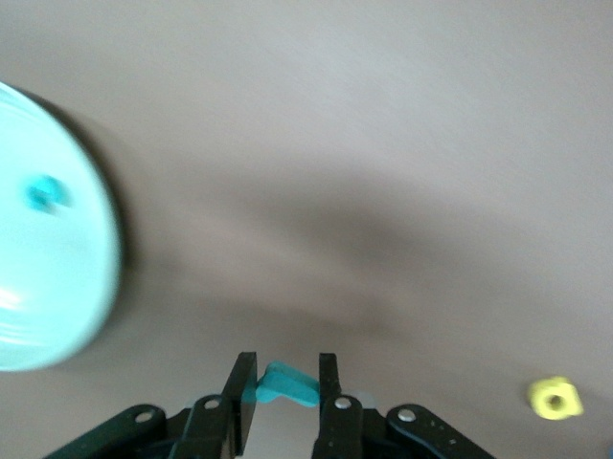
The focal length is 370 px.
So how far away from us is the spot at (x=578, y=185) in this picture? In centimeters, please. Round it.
Somewhere near 20 cm.
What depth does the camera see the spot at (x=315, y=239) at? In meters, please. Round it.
I'd estimate 0.23 m.
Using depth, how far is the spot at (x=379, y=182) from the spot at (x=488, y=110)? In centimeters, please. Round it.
Roughly 7 cm.
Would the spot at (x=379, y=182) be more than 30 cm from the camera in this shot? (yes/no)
No
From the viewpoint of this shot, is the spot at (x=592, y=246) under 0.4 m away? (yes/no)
Yes
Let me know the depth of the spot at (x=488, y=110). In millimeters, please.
Depth: 201 mm.
